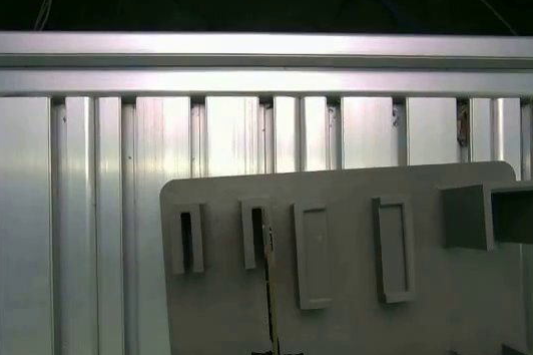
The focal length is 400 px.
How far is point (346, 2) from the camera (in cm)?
106.0
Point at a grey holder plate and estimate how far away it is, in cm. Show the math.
Location: (379, 302)
Endpoints: (169, 304), (521, 289)
Size in pixels = √((521 - 169)² + (304 - 289)²) = 352 px
Actual size ≈ 20.6 cm
Distance from the camera = focal length × actual size / size in pixels = 400 × 20.6 / 352 = 23.4 cm
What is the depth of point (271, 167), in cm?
23.4
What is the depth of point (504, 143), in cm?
23.9
